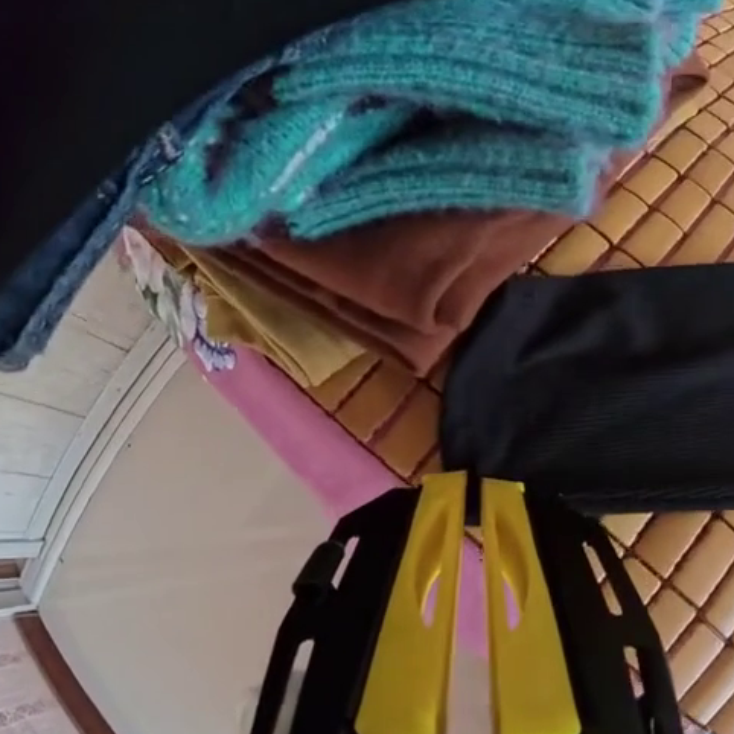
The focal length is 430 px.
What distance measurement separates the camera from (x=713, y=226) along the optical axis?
0.670 feet

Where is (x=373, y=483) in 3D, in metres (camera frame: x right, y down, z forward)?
(0.002, 0.056, 0.206)

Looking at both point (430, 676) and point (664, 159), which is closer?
point (430, 676)

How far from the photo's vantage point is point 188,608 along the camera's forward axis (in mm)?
825

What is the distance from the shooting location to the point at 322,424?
0.728 ft

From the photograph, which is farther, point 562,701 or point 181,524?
point 181,524

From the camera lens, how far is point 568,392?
183 mm

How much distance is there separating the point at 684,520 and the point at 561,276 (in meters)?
0.139

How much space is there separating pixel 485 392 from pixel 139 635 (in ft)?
3.527

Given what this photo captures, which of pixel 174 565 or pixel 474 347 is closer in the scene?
pixel 474 347

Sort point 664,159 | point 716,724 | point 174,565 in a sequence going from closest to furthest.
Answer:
point 716,724 < point 664,159 < point 174,565

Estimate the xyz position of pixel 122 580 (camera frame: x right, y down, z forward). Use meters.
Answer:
(-0.628, 0.463, 0.896)

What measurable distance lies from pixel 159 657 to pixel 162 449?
478mm

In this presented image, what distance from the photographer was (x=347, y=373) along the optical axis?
22.3 cm

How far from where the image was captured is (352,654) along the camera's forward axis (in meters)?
0.065

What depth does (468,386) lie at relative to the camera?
19.5 cm

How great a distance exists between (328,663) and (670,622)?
0.589 feet

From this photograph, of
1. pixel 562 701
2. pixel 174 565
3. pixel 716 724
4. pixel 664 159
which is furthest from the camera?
pixel 174 565

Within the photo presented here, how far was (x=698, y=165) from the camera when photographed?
0.727 ft

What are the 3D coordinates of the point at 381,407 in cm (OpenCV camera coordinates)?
(0.7, 2.0, 21.3)

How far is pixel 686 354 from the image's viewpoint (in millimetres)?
172

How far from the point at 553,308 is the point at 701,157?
7.09 inches

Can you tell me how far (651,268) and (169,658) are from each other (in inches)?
43.79
